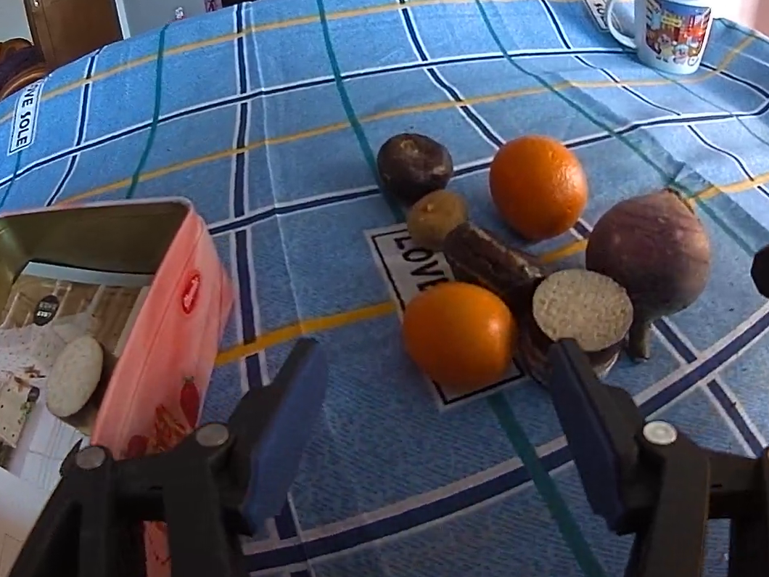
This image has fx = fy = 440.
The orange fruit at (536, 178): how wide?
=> 4.1cm
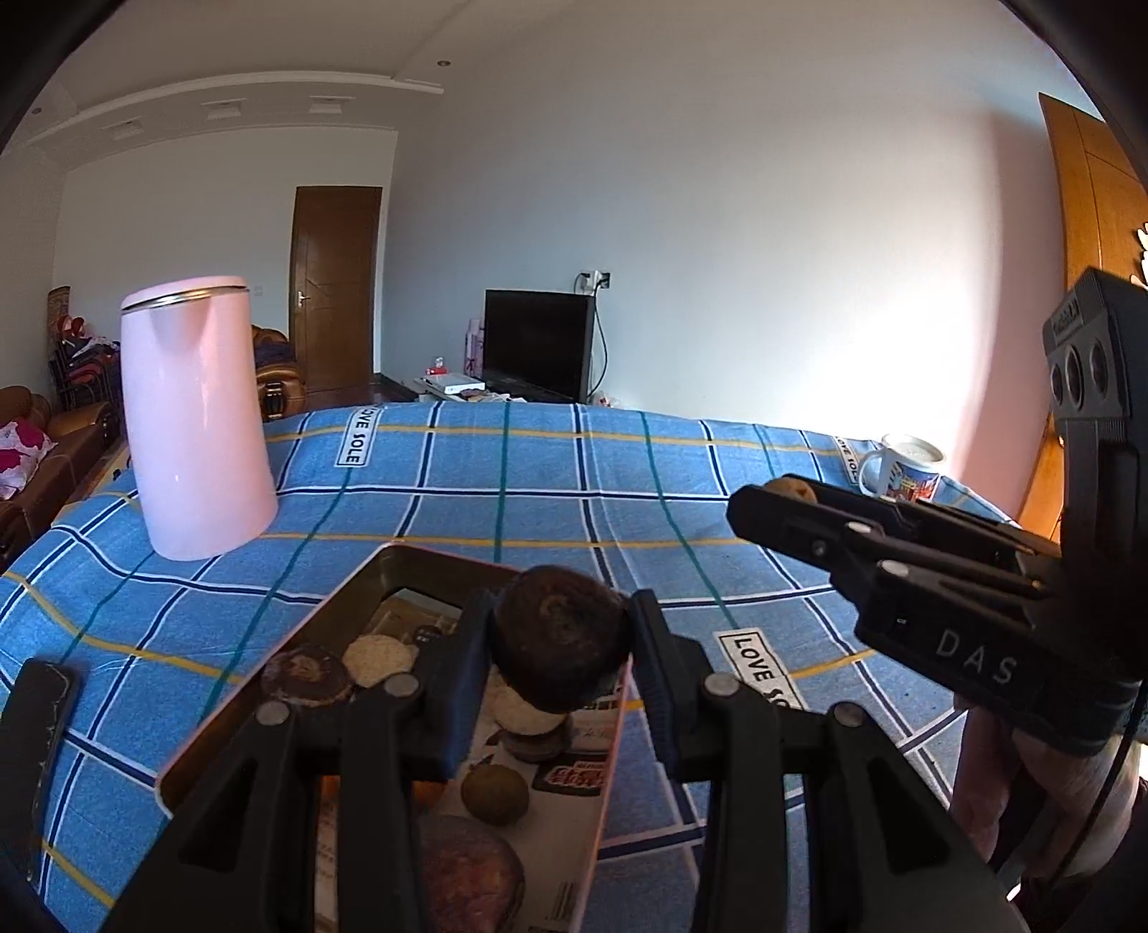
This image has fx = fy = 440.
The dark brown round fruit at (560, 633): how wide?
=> 3.4cm
